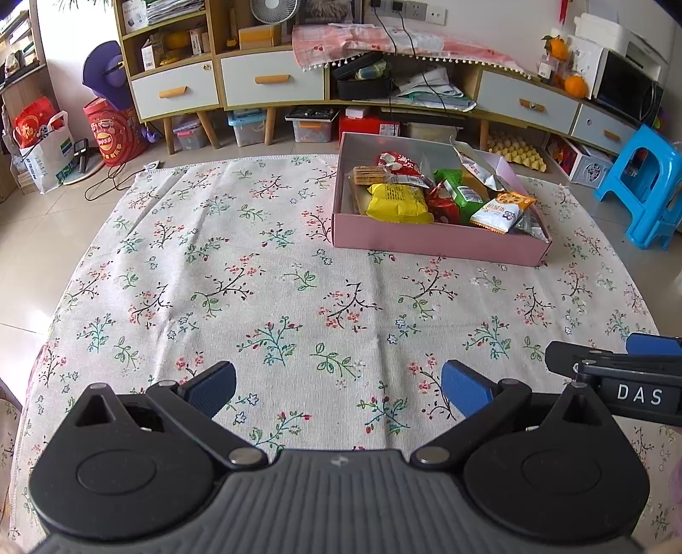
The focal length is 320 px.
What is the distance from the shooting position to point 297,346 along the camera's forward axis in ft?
0.857

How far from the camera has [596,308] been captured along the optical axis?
0.946ft

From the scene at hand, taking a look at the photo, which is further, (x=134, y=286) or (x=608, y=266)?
(x=608, y=266)

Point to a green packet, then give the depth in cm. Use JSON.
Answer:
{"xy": [458, 189], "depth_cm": 33.8}

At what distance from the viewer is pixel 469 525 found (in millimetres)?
39

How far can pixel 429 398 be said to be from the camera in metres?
0.234

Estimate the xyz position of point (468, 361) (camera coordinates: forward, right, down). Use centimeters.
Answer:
(25.5, 11.3, 6.2)

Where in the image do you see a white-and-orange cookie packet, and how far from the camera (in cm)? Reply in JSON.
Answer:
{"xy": [503, 210], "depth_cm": 29.5}

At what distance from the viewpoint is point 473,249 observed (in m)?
0.317

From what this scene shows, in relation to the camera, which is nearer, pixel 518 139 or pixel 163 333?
pixel 163 333

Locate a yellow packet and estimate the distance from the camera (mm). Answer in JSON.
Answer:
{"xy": [398, 204], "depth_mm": 279}

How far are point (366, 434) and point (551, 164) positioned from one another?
1.533m

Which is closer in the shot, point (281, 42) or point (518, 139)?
point (281, 42)

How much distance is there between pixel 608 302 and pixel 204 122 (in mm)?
1325

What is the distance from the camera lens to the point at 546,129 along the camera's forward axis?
0.959 metres

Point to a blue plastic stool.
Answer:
(643, 187)

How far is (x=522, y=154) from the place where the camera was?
3.674 ft

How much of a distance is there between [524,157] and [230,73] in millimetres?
1206

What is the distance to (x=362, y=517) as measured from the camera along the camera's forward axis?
0.043 m

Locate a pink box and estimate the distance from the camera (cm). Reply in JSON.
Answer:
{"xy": [434, 240], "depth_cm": 31.3}

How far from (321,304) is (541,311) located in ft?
0.758

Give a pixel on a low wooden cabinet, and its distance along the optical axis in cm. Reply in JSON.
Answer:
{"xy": [273, 81], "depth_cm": 89.5}

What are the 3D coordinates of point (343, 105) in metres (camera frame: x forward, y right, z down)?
(1.039, 0.019, -0.682)
